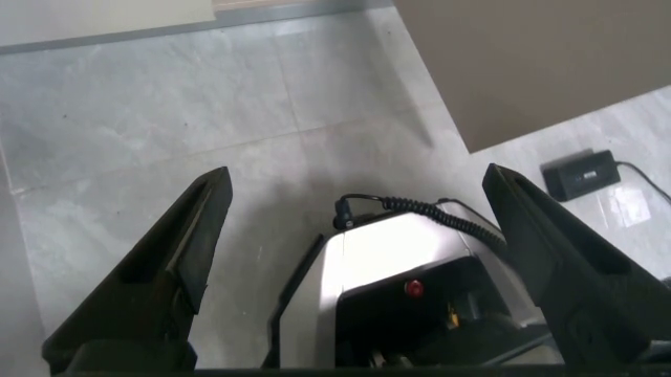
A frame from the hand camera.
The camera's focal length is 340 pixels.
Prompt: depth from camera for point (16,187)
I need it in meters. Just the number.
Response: 0.648

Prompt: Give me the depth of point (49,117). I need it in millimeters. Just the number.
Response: 671

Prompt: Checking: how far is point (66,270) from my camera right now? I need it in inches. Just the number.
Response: 25.7

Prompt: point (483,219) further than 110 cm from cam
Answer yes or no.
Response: no

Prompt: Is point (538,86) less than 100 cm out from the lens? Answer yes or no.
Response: yes

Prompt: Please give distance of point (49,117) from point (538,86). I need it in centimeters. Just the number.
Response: 88.9

